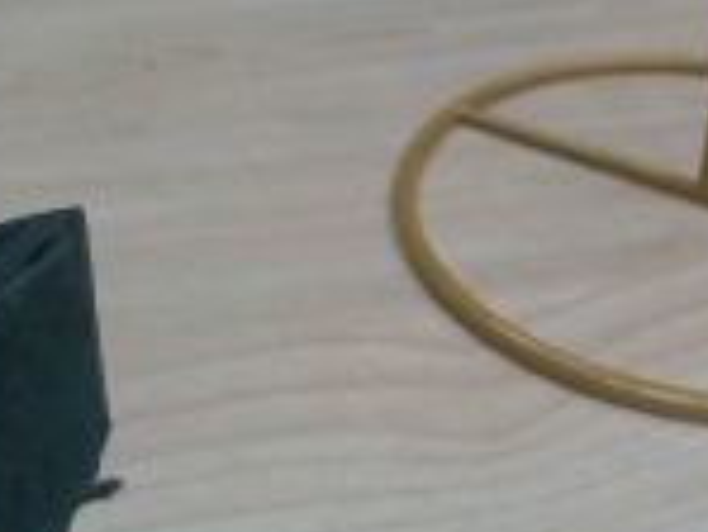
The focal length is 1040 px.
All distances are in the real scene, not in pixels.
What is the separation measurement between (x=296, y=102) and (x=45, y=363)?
23.3 cm

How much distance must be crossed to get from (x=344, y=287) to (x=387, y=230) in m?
0.03

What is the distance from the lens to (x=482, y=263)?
24.3 cm

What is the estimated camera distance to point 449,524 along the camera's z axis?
183 mm

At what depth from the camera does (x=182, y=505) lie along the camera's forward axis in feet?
0.63

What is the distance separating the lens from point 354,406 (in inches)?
8.19

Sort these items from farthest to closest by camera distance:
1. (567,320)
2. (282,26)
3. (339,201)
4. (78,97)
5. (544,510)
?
1. (282,26)
2. (78,97)
3. (339,201)
4. (567,320)
5. (544,510)

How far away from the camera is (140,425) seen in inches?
8.18

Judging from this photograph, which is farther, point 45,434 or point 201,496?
point 201,496

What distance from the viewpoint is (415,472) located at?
0.19 meters

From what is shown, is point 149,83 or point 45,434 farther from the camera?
point 149,83

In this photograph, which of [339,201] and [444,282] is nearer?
[444,282]

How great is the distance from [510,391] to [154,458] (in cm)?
7.0

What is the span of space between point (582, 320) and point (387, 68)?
0.14m

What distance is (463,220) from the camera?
0.847 ft

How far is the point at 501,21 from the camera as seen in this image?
14.06 inches

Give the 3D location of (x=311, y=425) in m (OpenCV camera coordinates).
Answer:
(-0.008, 0.031, 0.205)

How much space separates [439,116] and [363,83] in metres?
0.04

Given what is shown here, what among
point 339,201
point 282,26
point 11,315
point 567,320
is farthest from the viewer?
point 282,26

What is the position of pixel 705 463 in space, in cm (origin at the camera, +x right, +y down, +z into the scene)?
(6.7, 3.7, 19.0)

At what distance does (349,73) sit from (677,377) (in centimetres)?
16.0

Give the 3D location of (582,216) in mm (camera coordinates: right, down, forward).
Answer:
(58, -13, 257)

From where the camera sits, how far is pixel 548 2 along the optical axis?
36.9 centimetres
